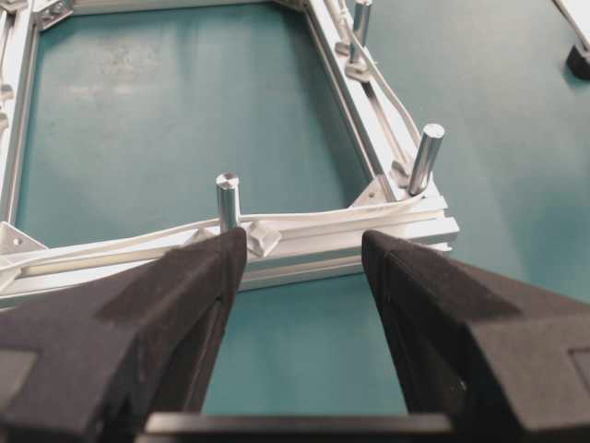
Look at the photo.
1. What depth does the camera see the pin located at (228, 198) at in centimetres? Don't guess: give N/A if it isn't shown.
31 centimeters
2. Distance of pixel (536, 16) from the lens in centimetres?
59 centimeters
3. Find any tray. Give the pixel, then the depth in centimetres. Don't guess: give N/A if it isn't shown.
N/A
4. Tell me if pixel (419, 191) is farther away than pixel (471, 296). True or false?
true
